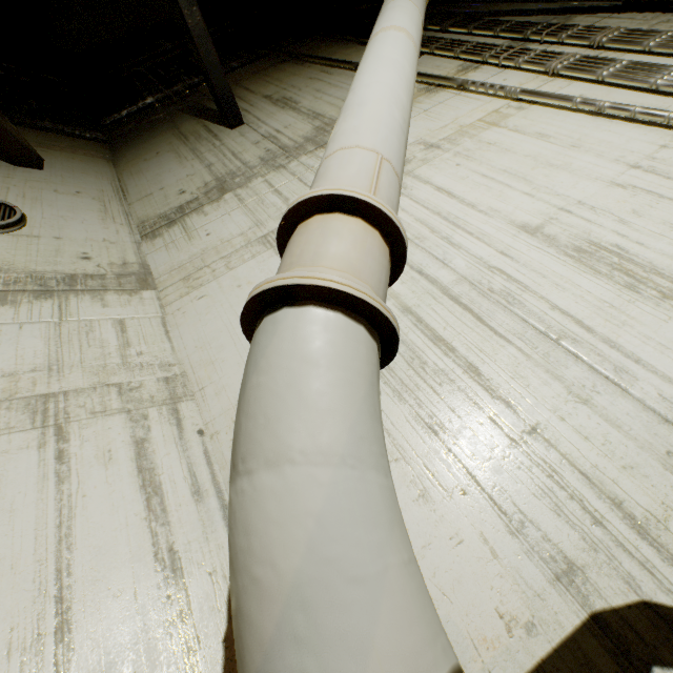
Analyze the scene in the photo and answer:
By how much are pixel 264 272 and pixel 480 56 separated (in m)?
5.00

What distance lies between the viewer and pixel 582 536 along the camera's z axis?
1621 mm

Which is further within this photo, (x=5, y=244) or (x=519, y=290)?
(x=5, y=244)

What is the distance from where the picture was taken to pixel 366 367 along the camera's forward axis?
1.13 m

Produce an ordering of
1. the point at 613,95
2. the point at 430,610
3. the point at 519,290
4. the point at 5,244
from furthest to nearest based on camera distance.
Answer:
the point at 613,95 → the point at 5,244 → the point at 519,290 → the point at 430,610

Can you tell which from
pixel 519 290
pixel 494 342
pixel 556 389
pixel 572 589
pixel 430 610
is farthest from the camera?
pixel 519 290

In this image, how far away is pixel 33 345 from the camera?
2523mm

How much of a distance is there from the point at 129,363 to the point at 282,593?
2497 mm

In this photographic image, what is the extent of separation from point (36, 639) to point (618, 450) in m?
2.86

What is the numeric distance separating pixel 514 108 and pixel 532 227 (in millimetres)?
2350

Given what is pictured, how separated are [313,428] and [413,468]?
1277 mm

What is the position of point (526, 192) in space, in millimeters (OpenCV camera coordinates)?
(1808, -1367, 3205)

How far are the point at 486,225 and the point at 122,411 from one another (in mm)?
3306

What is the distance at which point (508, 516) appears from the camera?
173cm

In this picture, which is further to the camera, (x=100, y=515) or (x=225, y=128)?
(x=225, y=128)

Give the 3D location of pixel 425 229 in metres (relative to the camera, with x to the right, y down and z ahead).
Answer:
(0.85, -1.02, 3.20)

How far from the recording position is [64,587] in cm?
155

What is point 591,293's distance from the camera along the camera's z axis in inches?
94.6

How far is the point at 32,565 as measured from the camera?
5.16ft

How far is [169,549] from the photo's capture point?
1786 mm

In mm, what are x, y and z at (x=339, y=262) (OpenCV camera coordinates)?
(10, -284, 1289)

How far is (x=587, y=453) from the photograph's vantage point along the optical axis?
1.82m

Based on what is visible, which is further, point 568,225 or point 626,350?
point 568,225
